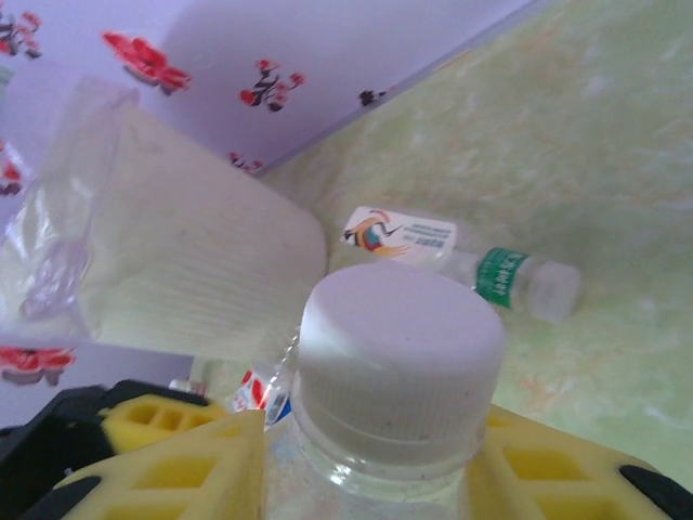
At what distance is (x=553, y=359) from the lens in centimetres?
28.8

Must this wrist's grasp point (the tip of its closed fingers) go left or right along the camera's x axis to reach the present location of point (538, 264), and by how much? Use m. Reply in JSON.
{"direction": "right", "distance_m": 0.124}

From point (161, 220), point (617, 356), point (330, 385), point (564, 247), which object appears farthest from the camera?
point (161, 220)

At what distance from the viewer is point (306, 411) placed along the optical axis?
73 mm

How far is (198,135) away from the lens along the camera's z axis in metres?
0.73

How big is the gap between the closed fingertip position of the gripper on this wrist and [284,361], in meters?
0.35

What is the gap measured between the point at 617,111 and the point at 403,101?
0.847 feet

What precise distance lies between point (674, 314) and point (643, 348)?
1.02 inches

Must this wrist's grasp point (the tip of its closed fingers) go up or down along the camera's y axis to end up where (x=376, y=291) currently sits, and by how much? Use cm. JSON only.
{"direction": "up", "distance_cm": 3.1}

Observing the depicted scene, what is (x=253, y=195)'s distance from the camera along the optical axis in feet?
1.54

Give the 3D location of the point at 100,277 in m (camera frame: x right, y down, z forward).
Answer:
(-0.204, 0.014, 0.342)

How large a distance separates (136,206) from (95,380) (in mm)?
461

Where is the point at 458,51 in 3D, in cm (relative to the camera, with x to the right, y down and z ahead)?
(12.6, -24.1, 48.3)

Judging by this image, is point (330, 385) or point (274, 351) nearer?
point (330, 385)

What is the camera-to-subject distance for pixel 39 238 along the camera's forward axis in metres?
0.31

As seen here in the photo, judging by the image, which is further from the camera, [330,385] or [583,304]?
[583,304]

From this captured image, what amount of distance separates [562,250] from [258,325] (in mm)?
313

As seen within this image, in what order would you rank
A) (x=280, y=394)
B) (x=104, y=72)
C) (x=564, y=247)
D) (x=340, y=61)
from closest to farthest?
(x=564, y=247)
(x=280, y=394)
(x=340, y=61)
(x=104, y=72)

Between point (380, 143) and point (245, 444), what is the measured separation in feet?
1.59

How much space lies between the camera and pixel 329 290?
0.254 ft

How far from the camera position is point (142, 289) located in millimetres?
375

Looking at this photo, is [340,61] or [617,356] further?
[340,61]

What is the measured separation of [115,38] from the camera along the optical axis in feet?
1.82

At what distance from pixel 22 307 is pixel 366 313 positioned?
37.7cm

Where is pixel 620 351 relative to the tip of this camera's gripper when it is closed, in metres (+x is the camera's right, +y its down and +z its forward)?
(0.167, 0.020, 0.167)

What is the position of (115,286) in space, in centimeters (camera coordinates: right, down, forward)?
(-19.9, 2.2, 35.6)

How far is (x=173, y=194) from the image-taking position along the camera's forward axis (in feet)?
1.25
